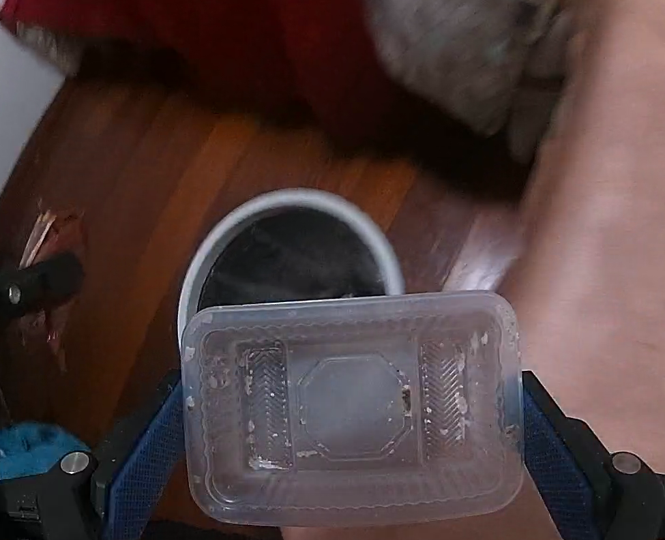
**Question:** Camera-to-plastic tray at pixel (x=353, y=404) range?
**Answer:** About 0.106 metres

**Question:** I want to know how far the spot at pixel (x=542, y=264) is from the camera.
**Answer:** About 0.185 metres

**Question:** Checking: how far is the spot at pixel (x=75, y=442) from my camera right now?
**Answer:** About 0.732 metres

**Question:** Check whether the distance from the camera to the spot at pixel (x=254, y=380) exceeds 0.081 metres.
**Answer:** Yep

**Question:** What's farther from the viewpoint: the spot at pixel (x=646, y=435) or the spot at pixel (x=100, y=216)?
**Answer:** The spot at pixel (x=100, y=216)

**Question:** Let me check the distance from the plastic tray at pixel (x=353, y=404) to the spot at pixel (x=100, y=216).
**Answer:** About 1.077 metres

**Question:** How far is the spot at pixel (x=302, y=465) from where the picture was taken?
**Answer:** About 0.104 metres

